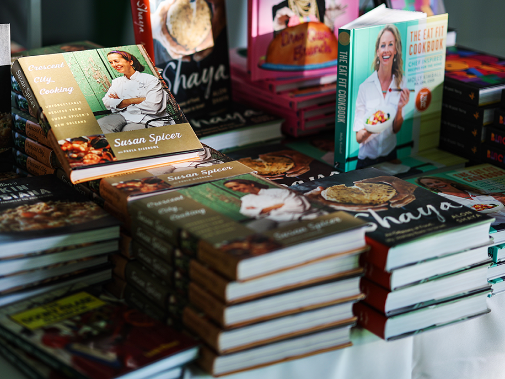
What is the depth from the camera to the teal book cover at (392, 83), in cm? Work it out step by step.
Edge pixels: (381, 5), (373, 160)
Real size across the view ≈ 32.5 cm
Size in the image = √((381 − 373)² + (160 − 5)²) = 155 px
Focal length ≈ 710 px
Depth = focal length × real size / size in the image = 710 × 32.5 / 155 = 148.9 cm
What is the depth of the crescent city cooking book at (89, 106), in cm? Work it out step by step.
Edge pixels: (11, 66), (202, 149)
Real size across the view ≈ 37.0 cm
Size in the image = √((202 − 11)² + (149 − 66)²) = 208 px
Depth = focal length × real size / size in the image = 710 × 37.0 / 208 = 126.3 cm
